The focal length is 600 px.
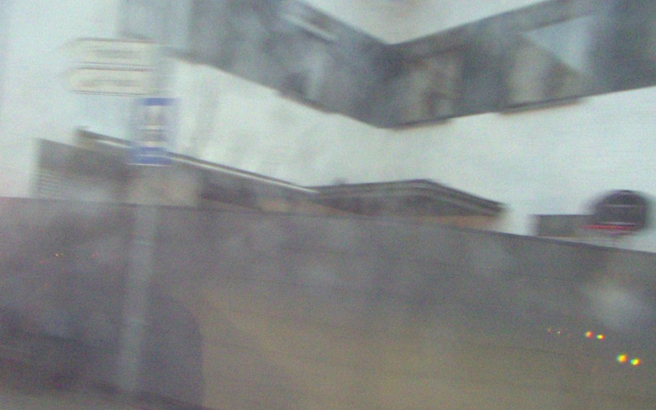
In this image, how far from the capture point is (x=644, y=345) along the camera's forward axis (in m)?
5.43

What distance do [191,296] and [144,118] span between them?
1666mm

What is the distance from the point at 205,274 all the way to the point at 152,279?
0.59 m

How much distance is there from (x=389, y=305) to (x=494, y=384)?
1.10 metres

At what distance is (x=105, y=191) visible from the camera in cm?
856

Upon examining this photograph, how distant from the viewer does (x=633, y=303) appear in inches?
215

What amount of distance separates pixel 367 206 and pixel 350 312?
7.48 metres

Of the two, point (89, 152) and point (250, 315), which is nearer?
point (250, 315)

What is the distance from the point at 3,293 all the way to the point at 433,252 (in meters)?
4.99

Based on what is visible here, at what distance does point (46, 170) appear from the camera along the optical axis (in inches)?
313

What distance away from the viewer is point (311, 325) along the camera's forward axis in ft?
16.8

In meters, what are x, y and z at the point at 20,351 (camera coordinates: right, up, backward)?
(-3.33, -1.51, -6.01)

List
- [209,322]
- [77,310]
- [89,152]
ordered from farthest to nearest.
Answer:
[89,152] → [77,310] → [209,322]

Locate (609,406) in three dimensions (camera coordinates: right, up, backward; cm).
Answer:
(238, -167, -531)

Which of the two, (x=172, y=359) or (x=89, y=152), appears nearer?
(x=172, y=359)

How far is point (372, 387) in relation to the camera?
482 cm

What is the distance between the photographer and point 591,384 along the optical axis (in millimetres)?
5284

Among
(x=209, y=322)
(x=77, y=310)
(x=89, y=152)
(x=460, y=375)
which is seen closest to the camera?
(x=460, y=375)

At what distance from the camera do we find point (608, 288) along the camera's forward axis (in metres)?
5.41

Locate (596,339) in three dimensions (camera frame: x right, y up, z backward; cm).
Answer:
(226, -111, -533)

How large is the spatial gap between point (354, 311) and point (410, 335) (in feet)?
1.61

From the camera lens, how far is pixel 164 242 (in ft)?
18.7

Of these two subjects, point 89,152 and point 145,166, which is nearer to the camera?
point 145,166
